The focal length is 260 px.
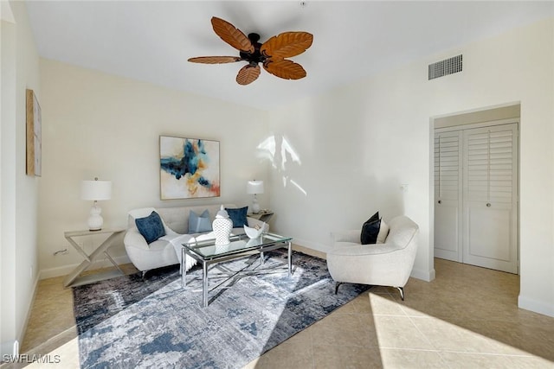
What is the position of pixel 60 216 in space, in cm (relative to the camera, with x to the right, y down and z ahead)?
(-282, 42, 337)

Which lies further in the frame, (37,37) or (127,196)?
(127,196)

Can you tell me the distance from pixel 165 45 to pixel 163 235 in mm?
2369

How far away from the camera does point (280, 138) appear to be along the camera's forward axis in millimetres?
5309

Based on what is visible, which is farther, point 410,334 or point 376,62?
point 376,62

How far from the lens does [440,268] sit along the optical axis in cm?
368

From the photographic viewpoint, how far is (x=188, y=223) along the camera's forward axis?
13.6ft

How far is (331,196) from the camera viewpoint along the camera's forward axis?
14.3ft

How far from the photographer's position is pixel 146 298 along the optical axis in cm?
270

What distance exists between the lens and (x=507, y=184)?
3492 mm

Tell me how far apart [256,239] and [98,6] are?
2859 millimetres

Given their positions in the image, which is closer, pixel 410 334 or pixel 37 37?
pixel 410 334

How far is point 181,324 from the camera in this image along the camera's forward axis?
2.22 m

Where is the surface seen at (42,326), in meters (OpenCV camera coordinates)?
(-1.99, 1.21, 2.20)

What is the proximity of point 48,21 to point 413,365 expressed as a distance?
4.29 meters

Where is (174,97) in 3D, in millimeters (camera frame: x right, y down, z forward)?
(-1713, -1460, 4320)

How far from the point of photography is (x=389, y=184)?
11.8 feet

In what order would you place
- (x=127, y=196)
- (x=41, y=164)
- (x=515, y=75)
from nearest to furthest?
(x=515, y=75), (x=41, y=164), (x=127, y=196)

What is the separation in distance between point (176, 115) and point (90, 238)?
224 centimetres

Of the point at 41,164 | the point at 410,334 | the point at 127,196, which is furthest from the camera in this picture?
the point at 127,196

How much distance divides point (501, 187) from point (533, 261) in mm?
1393

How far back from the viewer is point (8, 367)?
1.71m

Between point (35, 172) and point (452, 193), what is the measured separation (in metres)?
5.26
